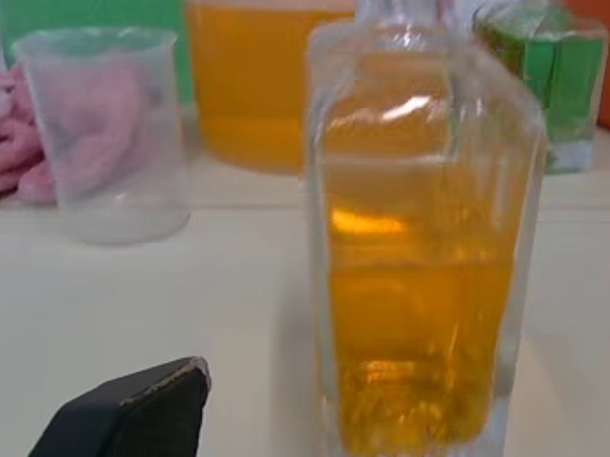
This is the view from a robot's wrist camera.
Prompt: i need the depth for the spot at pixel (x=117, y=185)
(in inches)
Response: 13.7 in

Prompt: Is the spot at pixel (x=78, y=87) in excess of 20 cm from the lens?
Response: yes

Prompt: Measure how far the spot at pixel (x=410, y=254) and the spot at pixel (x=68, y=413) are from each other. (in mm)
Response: 104 mm

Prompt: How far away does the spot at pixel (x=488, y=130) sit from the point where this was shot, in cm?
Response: 15.6 cm

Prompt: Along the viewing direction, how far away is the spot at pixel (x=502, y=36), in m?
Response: 0.415 m

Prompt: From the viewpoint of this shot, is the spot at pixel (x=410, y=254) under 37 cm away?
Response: yes

